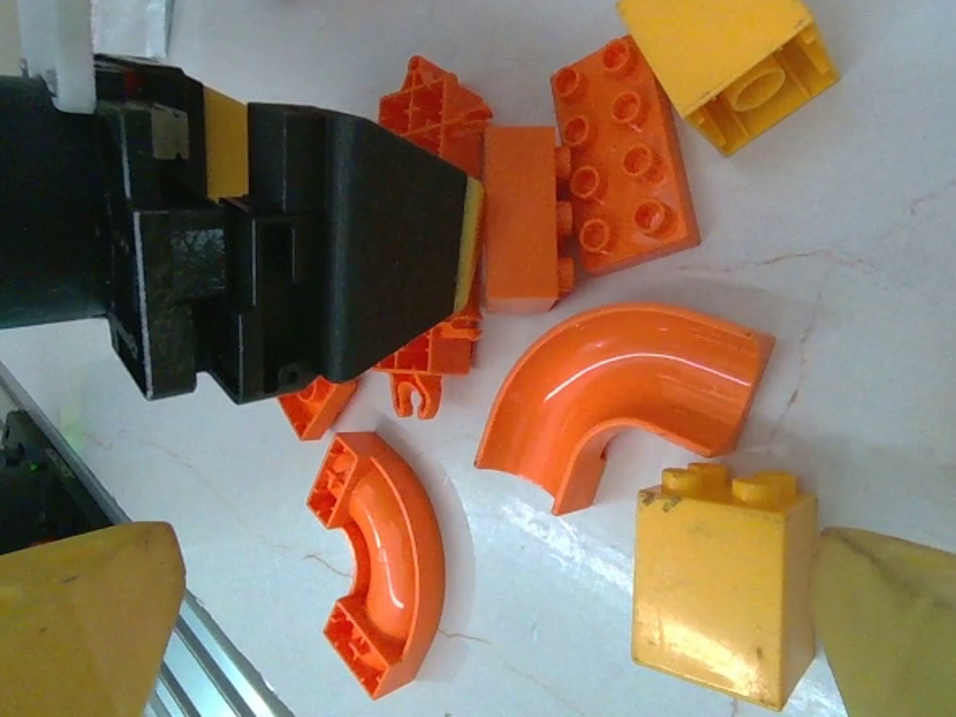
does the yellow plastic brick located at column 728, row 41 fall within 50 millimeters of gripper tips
No.
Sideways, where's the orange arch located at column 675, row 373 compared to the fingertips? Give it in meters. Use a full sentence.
The lateral move that lines the hand up with the orange arch located at column 675, row 373 is 0.05 meters right.
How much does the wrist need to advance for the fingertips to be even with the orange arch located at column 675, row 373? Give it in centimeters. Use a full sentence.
Along the tool axis, the orange arch located at column 675, row 373 sits beyond the tool tip by 7 centimeters.
